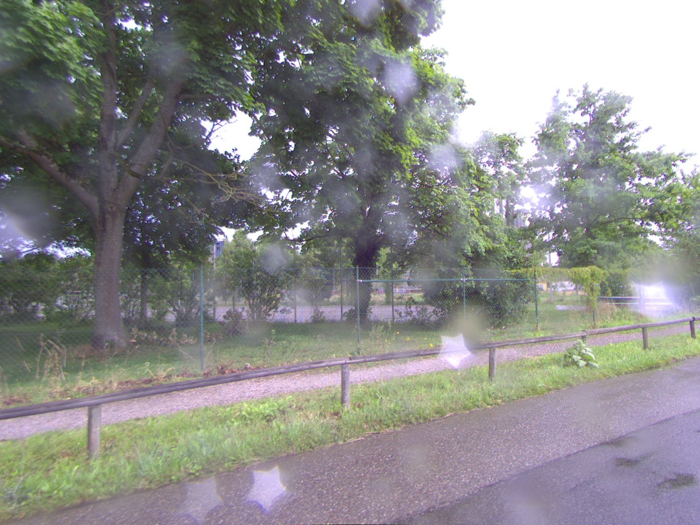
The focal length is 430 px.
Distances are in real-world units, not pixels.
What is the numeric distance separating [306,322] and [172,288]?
9.40 meters

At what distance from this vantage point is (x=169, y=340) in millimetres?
11683

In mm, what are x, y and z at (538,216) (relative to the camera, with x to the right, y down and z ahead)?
(9616, -2238, 21744)

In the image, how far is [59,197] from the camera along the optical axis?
14476 mm

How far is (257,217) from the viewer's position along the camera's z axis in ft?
54.0

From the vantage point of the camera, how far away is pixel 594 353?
297 inches

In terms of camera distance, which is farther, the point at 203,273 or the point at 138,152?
the point at 203,273

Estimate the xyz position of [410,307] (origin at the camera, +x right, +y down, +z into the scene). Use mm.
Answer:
(2645, 1896, 18769)

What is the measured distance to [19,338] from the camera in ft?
46.5

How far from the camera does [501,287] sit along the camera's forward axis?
45.4 ft

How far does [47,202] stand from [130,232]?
8.47 feet

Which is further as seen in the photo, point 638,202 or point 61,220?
point 638,202

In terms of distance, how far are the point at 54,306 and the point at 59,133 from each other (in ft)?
89.7

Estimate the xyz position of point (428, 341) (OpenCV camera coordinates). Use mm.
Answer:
(1732, 1677, 9398)

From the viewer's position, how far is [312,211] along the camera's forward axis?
18324 mm

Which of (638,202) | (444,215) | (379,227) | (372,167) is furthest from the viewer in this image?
(638,202)

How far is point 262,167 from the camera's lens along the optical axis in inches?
641

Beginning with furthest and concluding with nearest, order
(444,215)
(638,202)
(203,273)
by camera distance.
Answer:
(203,273) > (638,202) > (444,215)

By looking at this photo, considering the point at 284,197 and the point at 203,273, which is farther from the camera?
the point at 203,273

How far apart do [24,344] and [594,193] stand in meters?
20.9

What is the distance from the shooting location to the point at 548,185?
754 inches

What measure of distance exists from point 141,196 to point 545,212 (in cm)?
1940

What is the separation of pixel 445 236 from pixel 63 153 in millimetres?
10869
